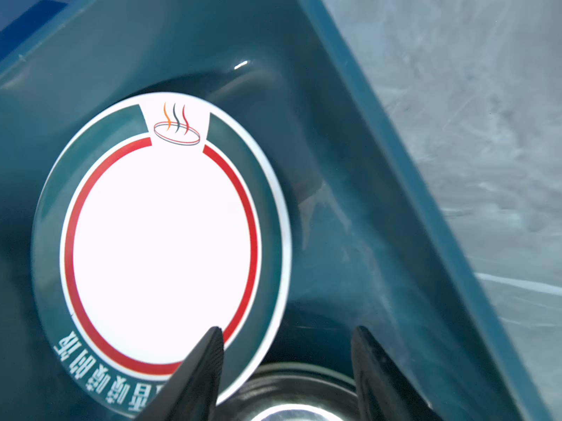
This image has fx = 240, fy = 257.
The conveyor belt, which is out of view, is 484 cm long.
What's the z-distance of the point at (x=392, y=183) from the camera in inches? approximately 3.4 inches
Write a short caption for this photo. A decorated round plate lies in a bin near a gripper's fingers.
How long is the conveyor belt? 484 cm
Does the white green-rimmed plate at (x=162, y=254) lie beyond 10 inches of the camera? no
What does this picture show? A gripper's two fingers reach into a bin holding a round, patterned plate with a steaming bowl design, next to a shiny round object.
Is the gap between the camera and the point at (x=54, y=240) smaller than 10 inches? yes
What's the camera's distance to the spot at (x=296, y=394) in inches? approximately 5.1 inches
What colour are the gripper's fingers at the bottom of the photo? Black
